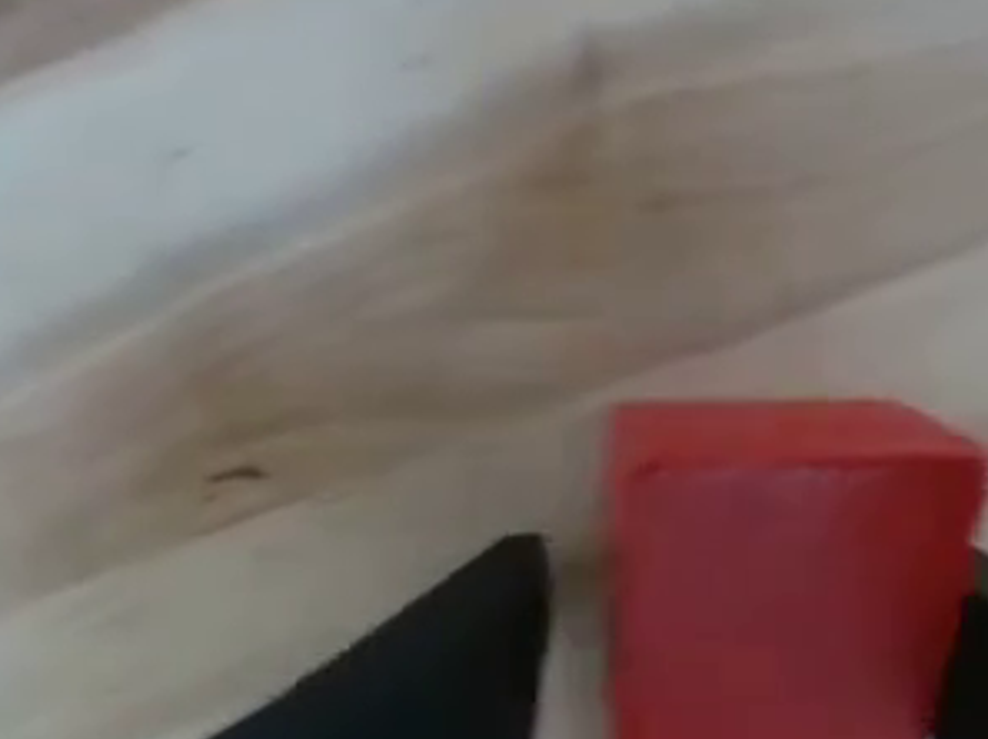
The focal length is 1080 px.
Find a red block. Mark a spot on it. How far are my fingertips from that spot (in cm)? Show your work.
Where the fingertips would meet: pixel (737, 587), depth ≈ 10.9 cm
Red block: pixel (783, 630), depth ≈ 8.8 cm
Forward = object depth − fingertip depth = 8.8 − 10.9 = -2.1 cm
Right of the fingertips ≈ 0.2 cm
Down from the fingertips ≈ 0.0 cm
Straight-line distance = √(forward² + right² + down²) = √((-2.1)² + 0.2² + 0.0²) = 2.1 cm
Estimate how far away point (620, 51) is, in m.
0.10
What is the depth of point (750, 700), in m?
0.09
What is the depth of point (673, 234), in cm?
10.5
